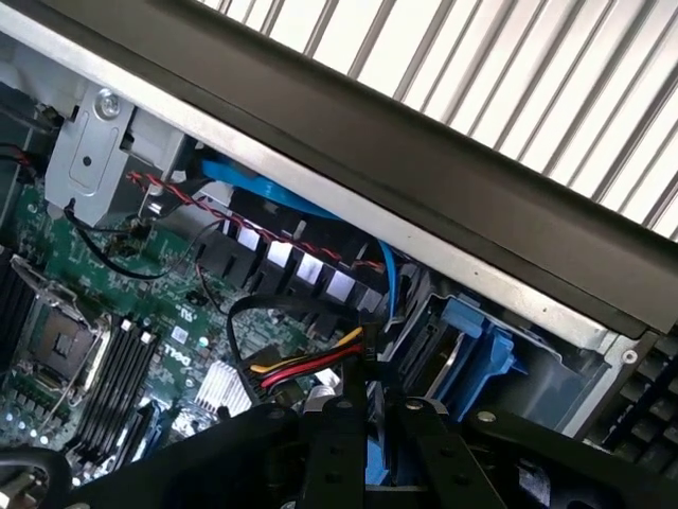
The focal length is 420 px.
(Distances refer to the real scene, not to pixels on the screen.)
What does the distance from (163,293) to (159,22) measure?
24.0 centimetres

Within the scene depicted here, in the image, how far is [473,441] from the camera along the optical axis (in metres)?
0.099

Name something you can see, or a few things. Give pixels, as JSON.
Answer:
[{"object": "blue-framed disk", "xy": [376, 451]}]

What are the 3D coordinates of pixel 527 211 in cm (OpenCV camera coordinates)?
(6.8, -1.7, 14.9)

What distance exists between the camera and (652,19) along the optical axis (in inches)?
11.37

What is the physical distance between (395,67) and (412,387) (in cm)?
24.6

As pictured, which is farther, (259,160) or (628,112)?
(628,112)

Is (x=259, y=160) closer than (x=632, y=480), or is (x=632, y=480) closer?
(x=632, y=480)

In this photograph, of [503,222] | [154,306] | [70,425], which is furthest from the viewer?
[70,425]

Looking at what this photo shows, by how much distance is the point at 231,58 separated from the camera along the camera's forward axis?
0.528ft

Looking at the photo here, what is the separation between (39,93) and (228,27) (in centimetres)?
17.2

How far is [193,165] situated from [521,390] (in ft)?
0.650

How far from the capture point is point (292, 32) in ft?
1.078

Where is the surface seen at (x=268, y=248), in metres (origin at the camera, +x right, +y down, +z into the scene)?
(-0.042, -0.006, 0.250)

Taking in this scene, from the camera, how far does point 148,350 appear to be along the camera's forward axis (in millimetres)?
363

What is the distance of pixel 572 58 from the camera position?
301 mm

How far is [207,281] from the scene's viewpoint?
0.346 meters

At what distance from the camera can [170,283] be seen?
35.3cm
